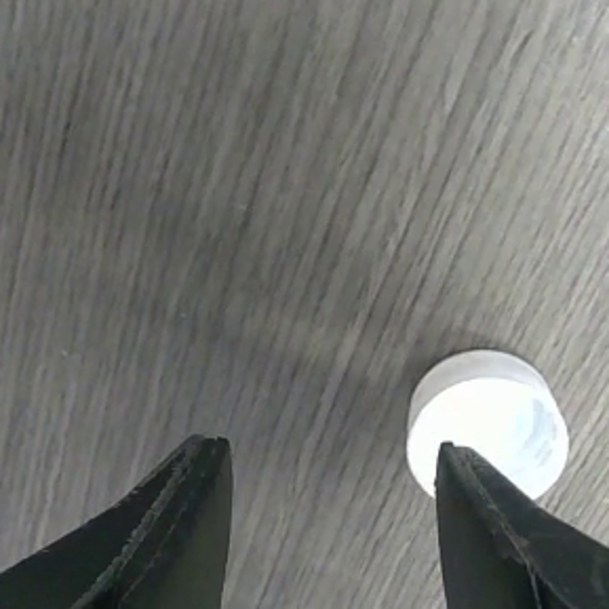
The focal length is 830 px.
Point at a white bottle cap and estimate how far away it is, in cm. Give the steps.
Location: (485, 401)
Edge pixels: (410, 421), (566, 424)
Size in the image = √((566 - 410)² + (424 - 421)²) = 156 px
Real size ≈ 2.9 cm
Distance from the camera = focal length · real size / size in the image = 830 · 2.9 / 156 = 15.4 cm
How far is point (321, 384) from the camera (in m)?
0.173
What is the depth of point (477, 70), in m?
0.142
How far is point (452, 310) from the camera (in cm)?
16.3
